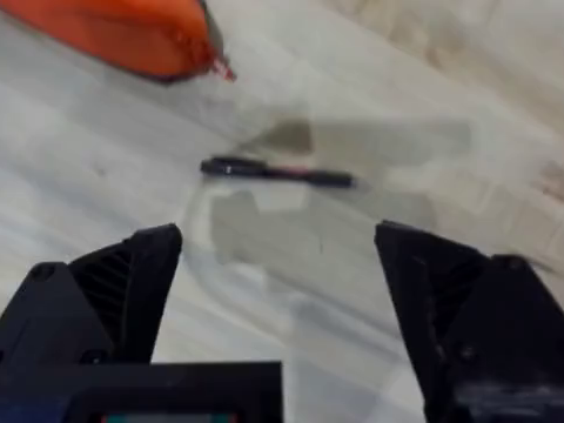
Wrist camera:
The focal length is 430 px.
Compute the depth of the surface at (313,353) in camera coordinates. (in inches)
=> about 15.7 inches
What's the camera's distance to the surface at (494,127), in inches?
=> about 14.3 inches
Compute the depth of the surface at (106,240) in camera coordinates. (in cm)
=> about 37.6 centimeters
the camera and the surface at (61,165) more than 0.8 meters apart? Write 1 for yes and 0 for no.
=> 0
